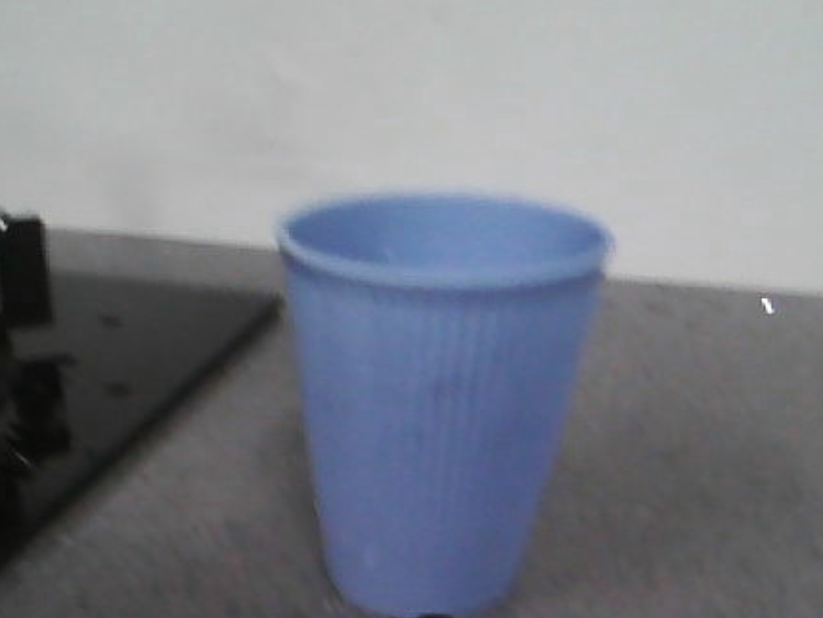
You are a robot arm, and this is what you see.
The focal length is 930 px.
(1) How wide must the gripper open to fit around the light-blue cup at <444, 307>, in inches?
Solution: 2.7 inches
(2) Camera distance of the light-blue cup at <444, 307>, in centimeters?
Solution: 20.2 centimeters
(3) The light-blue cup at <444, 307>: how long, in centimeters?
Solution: 12.4 centimeters
